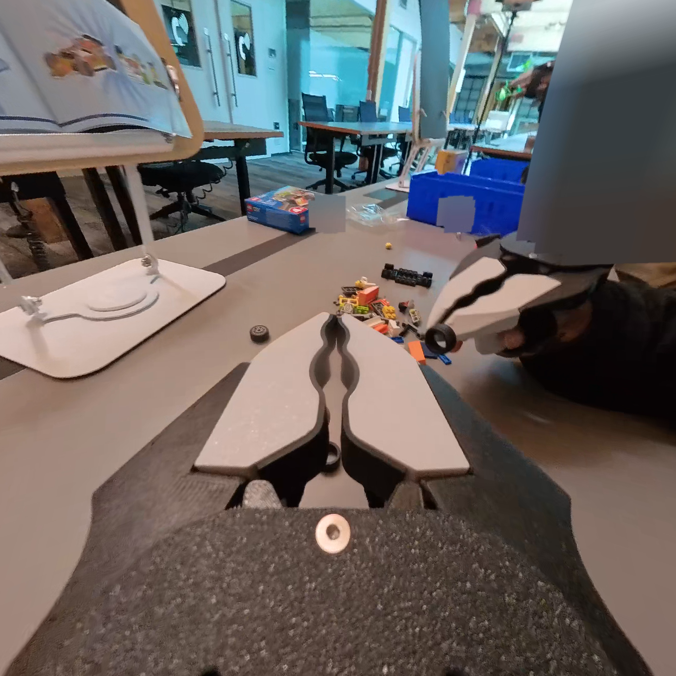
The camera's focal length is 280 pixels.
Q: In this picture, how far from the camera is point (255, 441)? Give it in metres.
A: 0.069
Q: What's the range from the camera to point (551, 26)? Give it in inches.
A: 173.3
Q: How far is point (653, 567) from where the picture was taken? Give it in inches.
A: 7.1
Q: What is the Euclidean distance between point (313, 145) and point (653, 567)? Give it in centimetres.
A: 389.7
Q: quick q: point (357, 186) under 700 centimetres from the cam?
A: yep
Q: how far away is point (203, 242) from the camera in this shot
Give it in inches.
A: 20.5
